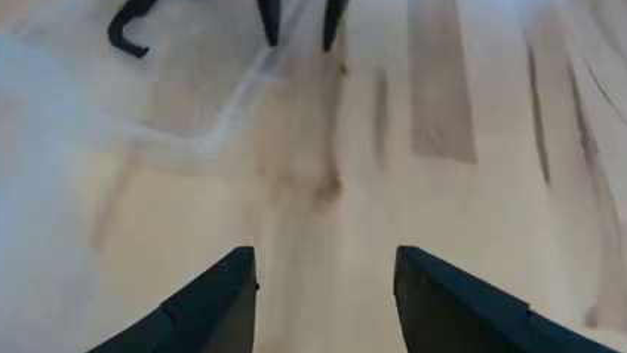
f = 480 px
I need to know: is the point at (592,15) nearer the camera than the point at (8,122) is?
a) No
b) Yes
=> a
need distance the point at (592,15) to the point at (8,122)
a) 38 cm
b) 54 cm
c) 27 cm
=> b
Distance from camera to the point at (356,252): does it exceed 15 cm?
a) Yes
b) No
=> a
In three-dimensional space, how far apart are the point at (119,189) and the point at (304,20)?
a) 16 cm
b) 23 cm
c) 8 cm
d) 11 cm
=> b
Please identify which of the point at (196,338) and the point at (119,189) is nearest the camera.
a) the point at (196,338)
b) the point at (119,189)
=> a
The point at (143,150) is it farther from camera than the point at (304,20)?
a) Yes
b) No
=> b
